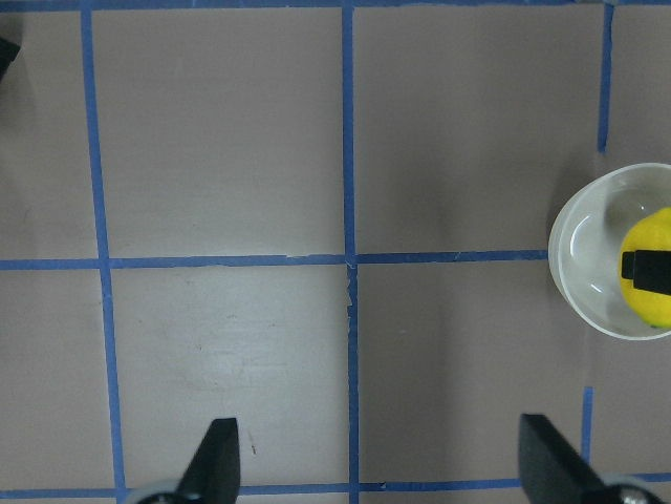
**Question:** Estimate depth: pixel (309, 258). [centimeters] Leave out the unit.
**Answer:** 47

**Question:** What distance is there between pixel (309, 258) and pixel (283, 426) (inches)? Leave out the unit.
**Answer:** 7

